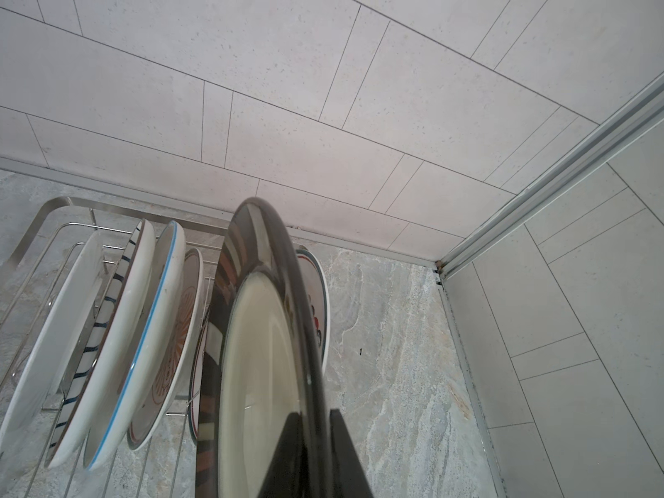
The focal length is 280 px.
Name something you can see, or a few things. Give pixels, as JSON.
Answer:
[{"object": "brown-rimmed beige plate", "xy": [264, 366]}, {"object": "watermelon-print plate", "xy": [313, 293]}]

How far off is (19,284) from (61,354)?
9.20 inches

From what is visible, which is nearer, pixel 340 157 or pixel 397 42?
pixel 397 42

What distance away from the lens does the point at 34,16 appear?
0.30 meters

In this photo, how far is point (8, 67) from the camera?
13.03 inches

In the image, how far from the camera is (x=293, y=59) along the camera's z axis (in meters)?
0.36

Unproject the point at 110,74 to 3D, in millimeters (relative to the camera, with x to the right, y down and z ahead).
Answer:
(-287, -210, 350)

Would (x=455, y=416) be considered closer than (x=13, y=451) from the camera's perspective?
No

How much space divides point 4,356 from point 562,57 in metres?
0.73

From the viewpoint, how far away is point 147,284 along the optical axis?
7.52 inches

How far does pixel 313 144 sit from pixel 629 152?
0.45 m

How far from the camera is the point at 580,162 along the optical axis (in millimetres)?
475

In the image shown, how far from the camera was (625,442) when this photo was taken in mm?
378

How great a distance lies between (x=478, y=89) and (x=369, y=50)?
16.0 centimetres

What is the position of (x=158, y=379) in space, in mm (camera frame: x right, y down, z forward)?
(-138, 97, 204)

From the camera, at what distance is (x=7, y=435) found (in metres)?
0.16

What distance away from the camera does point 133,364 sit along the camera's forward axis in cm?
16.2

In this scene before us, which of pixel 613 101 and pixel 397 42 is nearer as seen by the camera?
pixel 397 42
